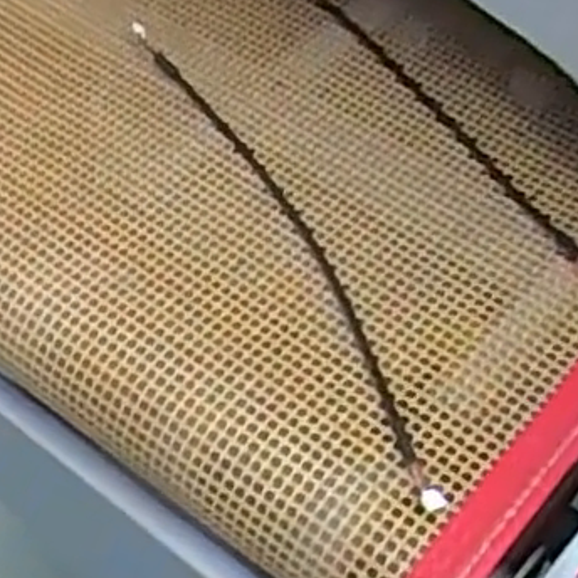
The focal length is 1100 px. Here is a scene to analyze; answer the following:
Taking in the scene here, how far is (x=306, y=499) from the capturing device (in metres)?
0.377

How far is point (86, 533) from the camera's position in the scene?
0.483 meters

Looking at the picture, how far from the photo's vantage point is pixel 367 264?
450 mm

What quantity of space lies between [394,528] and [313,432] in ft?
0.151

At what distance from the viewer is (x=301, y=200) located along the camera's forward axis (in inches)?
18.68

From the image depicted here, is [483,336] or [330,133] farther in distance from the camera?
[330,133]

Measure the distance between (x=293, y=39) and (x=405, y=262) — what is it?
15.2cm

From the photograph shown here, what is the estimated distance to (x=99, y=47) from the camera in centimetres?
53.7

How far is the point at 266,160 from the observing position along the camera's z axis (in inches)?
19.32

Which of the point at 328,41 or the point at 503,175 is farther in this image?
the point at 328,41

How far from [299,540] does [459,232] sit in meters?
0.154

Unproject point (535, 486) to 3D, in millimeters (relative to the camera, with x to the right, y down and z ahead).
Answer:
(84, 68, 377)

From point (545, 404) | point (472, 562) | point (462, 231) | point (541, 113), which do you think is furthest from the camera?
point (541, 113)

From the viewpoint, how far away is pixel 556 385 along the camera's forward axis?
1.346ft

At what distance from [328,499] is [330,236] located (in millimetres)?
127

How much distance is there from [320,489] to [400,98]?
8.38 inches

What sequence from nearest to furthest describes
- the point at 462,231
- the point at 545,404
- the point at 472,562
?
the point at 472,562, the point at 545,404, the point at 462,231

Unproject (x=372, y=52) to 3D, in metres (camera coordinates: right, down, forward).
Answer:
(0.039, -0.112, 0.538)

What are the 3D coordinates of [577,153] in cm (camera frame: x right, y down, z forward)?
(12.5, -5.8, 49.2)

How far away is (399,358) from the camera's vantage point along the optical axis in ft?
1.361

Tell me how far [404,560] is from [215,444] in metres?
0.079

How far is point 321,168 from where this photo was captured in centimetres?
48.8

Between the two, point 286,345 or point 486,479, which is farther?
point 286,345
